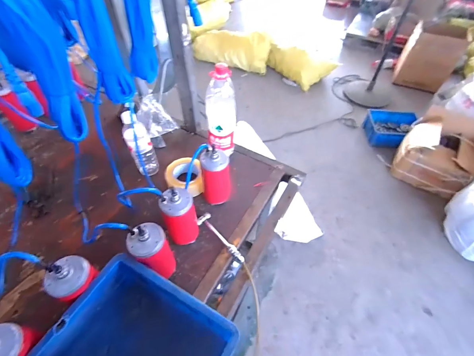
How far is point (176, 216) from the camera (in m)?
0.62
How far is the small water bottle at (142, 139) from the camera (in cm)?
78.5
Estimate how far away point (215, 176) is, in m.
0.71
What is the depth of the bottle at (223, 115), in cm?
79.9
